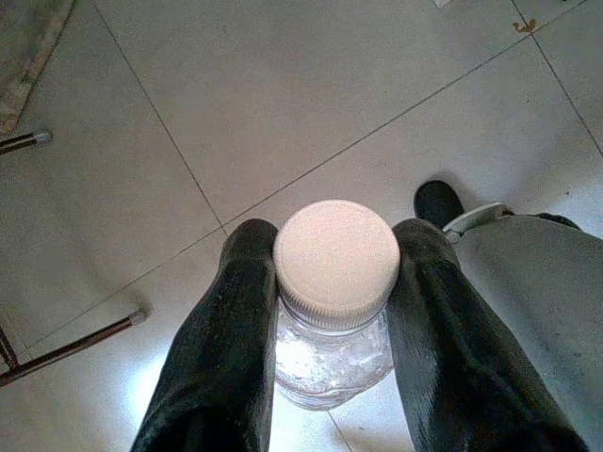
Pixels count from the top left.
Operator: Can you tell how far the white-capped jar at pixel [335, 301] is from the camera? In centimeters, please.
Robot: 7.9
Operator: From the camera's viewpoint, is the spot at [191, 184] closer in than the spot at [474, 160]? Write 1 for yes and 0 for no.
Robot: 0
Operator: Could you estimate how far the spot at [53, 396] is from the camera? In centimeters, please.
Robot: 90.8
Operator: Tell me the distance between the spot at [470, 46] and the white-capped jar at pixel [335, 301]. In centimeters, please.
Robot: 61.9
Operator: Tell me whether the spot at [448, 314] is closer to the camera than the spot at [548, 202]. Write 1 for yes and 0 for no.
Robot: 1
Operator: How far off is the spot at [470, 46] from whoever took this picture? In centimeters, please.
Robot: 57.3
